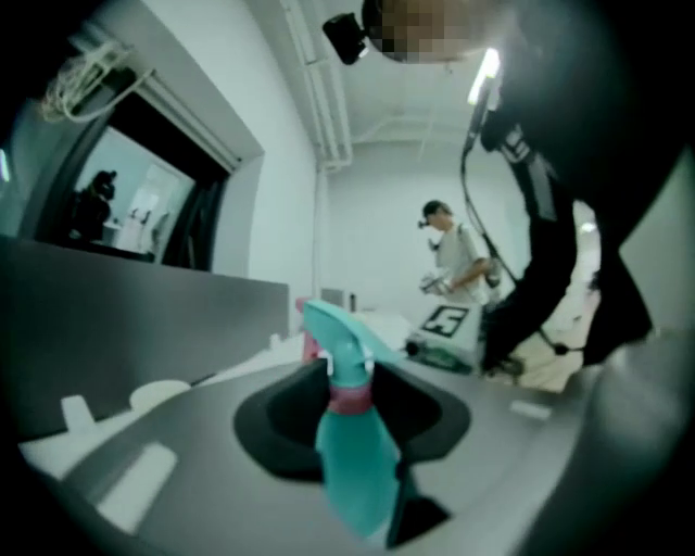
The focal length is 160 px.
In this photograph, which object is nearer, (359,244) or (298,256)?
(298,256)

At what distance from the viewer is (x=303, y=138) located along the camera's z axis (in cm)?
142.6

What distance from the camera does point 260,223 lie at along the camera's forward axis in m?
0.768

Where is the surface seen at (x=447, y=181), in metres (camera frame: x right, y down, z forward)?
(1.510, -1.492, 2.081)

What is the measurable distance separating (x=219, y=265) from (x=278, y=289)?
16.83 inches

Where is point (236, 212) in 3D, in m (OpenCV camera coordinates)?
(-0.608, -0.360, 0.746)

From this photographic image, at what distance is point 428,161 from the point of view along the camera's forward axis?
2.173 m

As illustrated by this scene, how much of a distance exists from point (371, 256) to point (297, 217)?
109.4cm

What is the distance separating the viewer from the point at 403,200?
83.93 inches

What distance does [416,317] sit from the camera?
191.3 cm

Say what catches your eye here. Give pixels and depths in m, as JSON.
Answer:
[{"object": "person", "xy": [456, 255], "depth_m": 0.867}]

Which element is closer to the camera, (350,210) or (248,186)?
(248,186)

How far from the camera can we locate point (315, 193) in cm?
187.7

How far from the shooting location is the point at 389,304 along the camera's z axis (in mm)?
1979

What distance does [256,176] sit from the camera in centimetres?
77.1

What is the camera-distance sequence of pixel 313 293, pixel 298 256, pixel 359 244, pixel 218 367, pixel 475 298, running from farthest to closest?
pixel 359 244, pixel 313 293, pixel 298 256, pixel 475 298, pixel 218 367

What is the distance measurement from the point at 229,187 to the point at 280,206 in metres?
0.348
